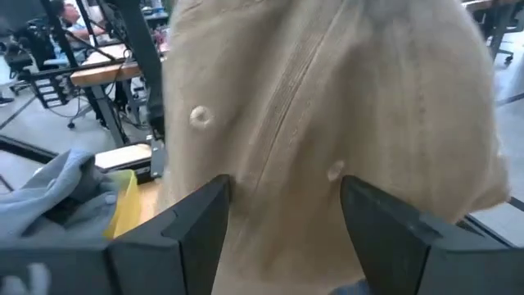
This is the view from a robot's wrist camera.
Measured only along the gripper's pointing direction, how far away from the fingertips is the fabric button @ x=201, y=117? approximately 0.3 inches
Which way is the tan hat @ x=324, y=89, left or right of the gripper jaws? right
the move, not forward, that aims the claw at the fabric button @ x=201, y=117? left: 1.4 inches, up: 1.1 inches
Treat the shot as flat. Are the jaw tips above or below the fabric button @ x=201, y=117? below
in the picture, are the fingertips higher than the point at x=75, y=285 yes
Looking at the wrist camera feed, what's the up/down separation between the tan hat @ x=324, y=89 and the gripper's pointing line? up: 1.6 inches
